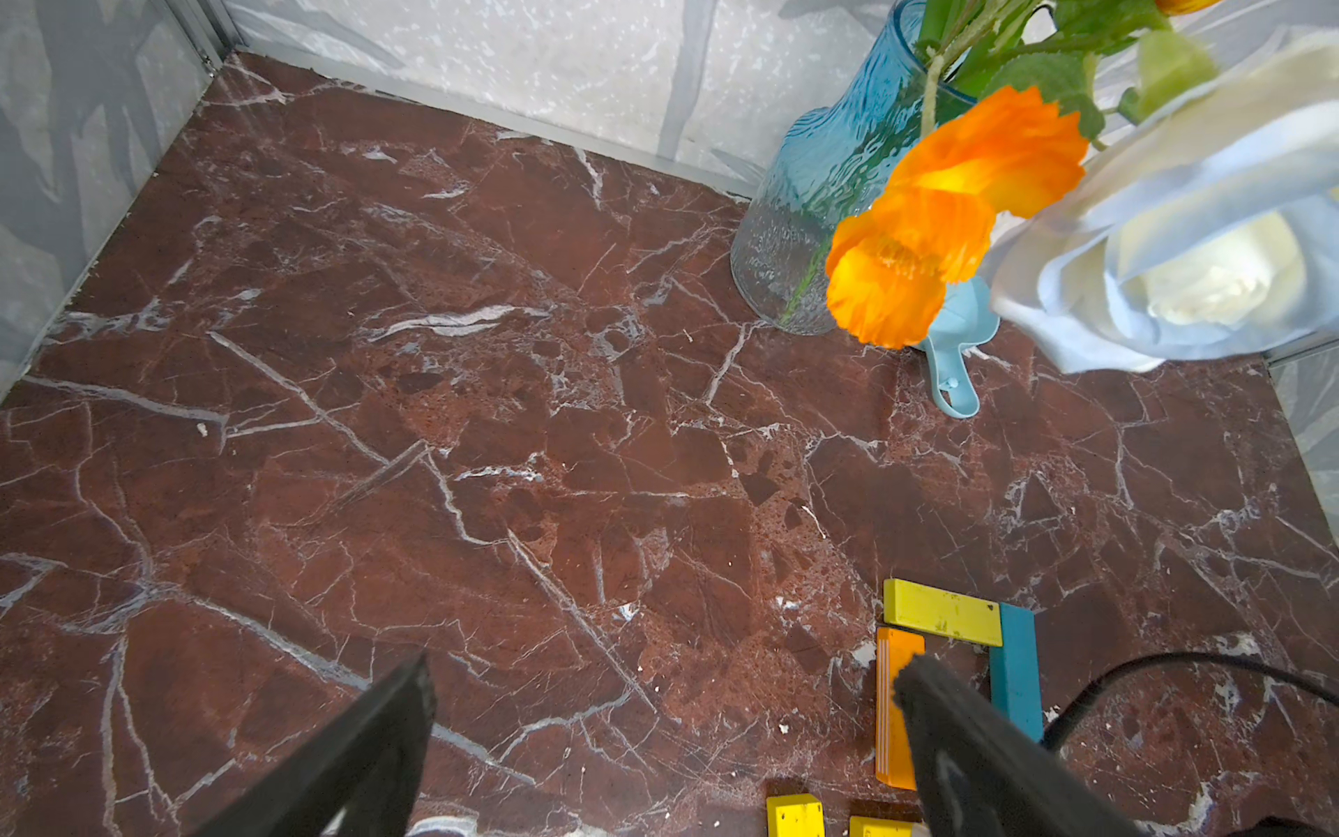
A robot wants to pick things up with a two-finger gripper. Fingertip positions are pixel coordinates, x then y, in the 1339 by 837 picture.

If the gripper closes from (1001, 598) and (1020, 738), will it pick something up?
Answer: Yes

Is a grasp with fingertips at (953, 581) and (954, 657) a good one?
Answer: Yes

